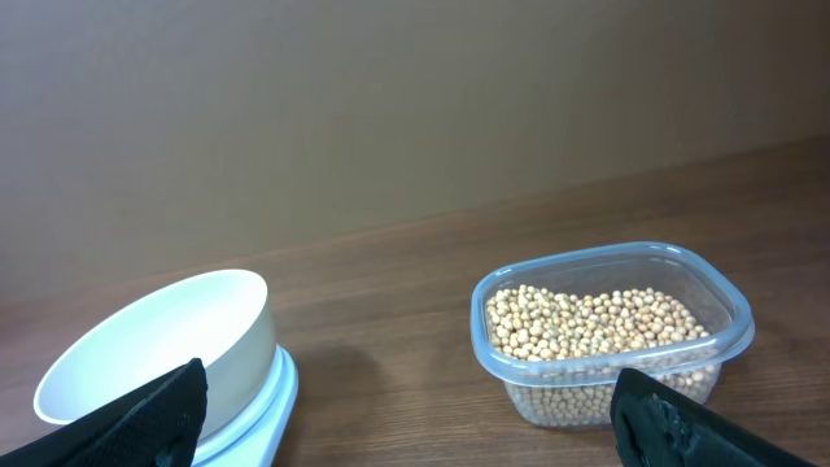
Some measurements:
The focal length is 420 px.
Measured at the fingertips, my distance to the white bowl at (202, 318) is 359 mm.
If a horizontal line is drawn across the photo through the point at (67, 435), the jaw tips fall above it.
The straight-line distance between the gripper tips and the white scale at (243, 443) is 267 mm.
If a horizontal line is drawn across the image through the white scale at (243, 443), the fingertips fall above it.
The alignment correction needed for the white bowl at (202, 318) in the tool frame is 197 mm left and 165 mm down.
